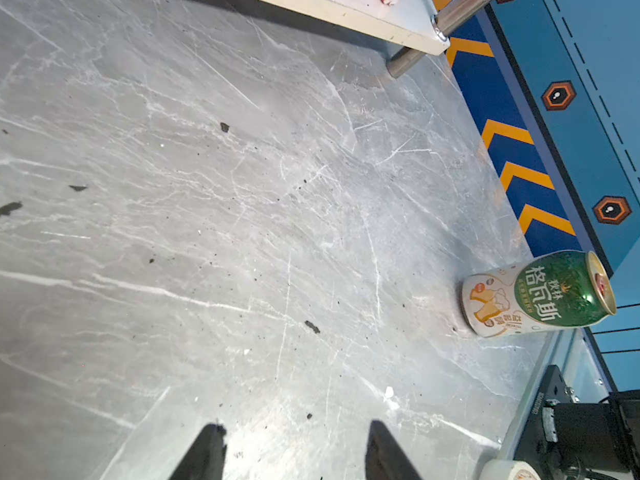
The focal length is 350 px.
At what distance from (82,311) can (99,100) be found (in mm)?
107

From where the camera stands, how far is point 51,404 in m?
0.130

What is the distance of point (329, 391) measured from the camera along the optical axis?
0.228m

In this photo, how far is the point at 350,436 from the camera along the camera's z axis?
230 mm

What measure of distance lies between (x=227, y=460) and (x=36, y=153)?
0.166m

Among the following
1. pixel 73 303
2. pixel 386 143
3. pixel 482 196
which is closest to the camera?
pixel 73 303

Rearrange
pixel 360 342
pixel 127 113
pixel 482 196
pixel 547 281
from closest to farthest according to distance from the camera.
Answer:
1. pixel 127 113
2. pixel 360 342
3. pixel 547 281
4. pixel 482 196

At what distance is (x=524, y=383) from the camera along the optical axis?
43.7 centimetres

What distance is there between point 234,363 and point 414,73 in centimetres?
45.7

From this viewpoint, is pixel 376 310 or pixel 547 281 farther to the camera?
pixel 547 281

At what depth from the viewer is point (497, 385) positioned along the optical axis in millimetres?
390

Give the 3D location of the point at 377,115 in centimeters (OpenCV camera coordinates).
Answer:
(6.1, -12.7, 38.6)

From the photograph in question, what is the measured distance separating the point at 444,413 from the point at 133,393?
0.259 metres

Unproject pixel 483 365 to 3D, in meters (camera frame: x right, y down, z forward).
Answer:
(0.173, 0.125, 0.380)

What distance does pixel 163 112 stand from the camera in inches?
8.06

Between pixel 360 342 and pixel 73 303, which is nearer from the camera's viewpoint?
pixel 73 303

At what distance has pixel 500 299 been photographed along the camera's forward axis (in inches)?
13.71

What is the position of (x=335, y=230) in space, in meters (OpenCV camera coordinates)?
(0.011, -0.007, 0.281)

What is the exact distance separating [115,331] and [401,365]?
216mm

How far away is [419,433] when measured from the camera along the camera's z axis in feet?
0.908

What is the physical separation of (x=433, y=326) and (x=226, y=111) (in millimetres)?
256

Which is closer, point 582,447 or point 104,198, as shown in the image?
point 104,198

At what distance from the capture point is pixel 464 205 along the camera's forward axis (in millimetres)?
477
